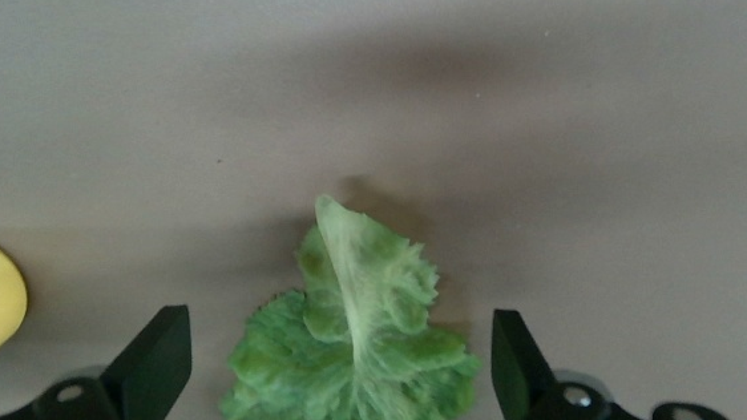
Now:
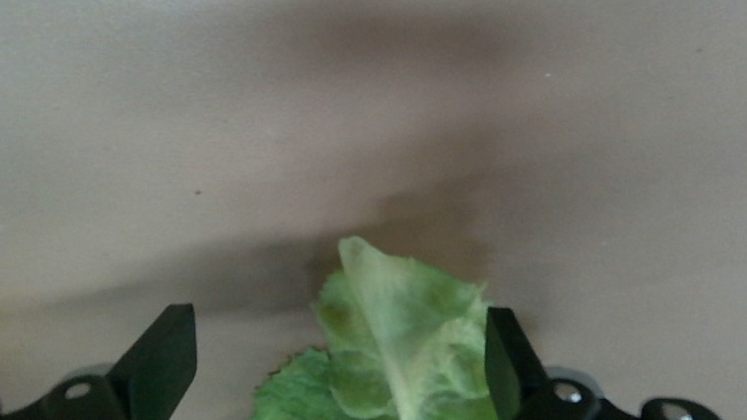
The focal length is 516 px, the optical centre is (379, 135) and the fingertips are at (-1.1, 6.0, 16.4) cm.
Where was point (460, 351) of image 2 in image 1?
[401, 295]
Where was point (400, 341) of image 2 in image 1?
[354, 278]
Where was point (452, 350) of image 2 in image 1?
[395, 294]
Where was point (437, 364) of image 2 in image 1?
[382, 302]
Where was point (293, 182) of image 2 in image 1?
[288, 159]
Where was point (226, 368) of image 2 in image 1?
[226, 300]
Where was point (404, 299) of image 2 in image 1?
[358, 245]
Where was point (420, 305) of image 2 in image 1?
[369, 250]
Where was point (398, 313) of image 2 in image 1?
[353, 255]
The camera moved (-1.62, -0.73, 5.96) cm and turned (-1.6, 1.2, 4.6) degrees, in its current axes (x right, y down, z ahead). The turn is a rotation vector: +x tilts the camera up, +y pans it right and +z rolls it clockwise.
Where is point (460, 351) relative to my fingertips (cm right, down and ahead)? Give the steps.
Match in image 1: (401, 295)
Lens distortion: small
Without the rotation = (401, 295) rotated by (1.6, -1.2, -4.6) degrees = (402, 277)
Parallax in y = 277 - 351 = -74 px
Pixels from centre = 277 - 135 = 142 px
Depth = (focal length * move down - pixels from centre * move ahead) / parallax = (516 * (-0.73) - 142 * 5.96) / (-74) = (-376.68 - 846.32) / (-74) = -1223 / (-74) = 16.5 cm
Right of the camera = (x - centre x) * depth / focal length = (460 - 379) * 16.5 / 516 = 2.6 cm
Down from the camera = (y - centre y) * depth / focal length = (351 - 135) * 16.5 / 516 = 6.9 cm
From the fingertips = (right, down, depth) - fingertips = (2.6, 6.9, 16.5) - (-1.1, 6.0, 16.4) = (3.7, 0.9, 0.1) cm
Between the fingers? maybe
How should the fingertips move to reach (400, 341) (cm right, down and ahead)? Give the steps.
Match in image 1: (354, 278)
Lens distortion: small
Without the rotation = (354, 278) rotated by (1.6, -1.2, -4.6) degrees = (354, 265)
Parallax in y = 265 - 341 = -76 px
Pixels from centre = 265 - 135 = 130 px
Depth = (focal length * move down - pixels from centre * move ahead) / parallax = (516 * (-0.73) - 130 * 5.96) / (-76) = (-376.68 - 774.8) / (-76) = -1151.48 / (-76) = 15.2 cm
Right of the camera = (x - centre x) * depth / focal length = (400 - 379) * 15.2 / 516 = 0.6 cm
Down from the camera = (y - centre y) * depth / focal length = (341 - 135) * 15.2 / 516 = 6.1 cm
From the fingertips = (right, down, depth) - fingertips = (0.6, 6.1, 15.2) - (-1.1, 6.0, 16.4) = (1.7, 0.1, -1.2) cm
Between the fingers? yes
